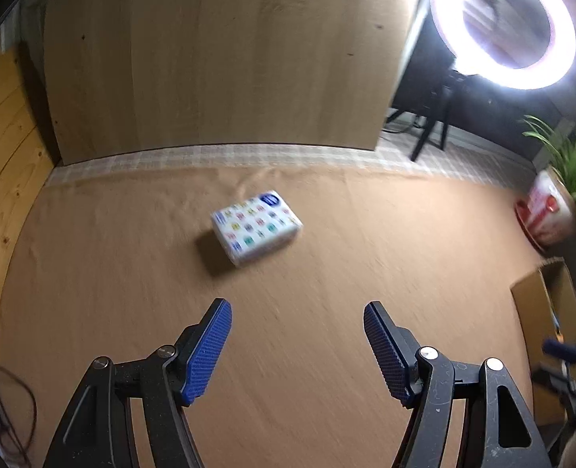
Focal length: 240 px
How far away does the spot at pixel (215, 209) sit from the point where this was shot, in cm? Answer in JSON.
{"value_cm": 27}
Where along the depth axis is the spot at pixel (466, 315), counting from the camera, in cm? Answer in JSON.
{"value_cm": 23}
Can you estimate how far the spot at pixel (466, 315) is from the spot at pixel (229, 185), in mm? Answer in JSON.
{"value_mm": 337}
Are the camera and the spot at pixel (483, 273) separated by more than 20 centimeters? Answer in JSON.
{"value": true}
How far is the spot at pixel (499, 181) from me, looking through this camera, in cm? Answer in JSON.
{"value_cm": 45}
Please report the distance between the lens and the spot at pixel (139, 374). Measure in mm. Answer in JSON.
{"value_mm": 61}
